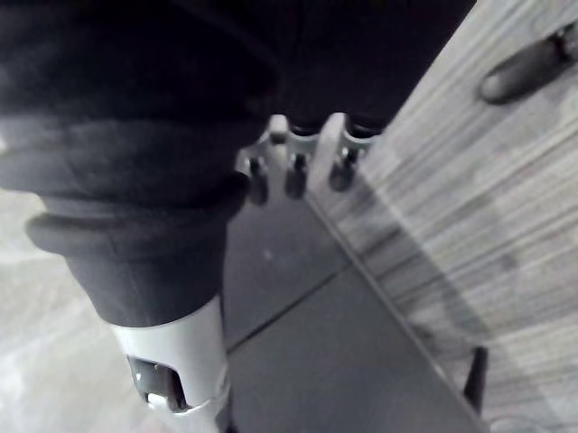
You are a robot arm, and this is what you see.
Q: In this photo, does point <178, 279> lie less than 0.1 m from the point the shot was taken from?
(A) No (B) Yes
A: B
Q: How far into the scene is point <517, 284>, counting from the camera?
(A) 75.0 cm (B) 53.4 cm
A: B
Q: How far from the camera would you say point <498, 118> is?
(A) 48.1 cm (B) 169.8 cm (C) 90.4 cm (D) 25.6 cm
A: A
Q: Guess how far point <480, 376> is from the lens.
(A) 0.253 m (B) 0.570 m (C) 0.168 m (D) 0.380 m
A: B
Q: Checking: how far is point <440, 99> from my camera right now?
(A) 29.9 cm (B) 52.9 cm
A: B
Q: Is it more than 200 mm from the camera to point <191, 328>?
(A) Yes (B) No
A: B
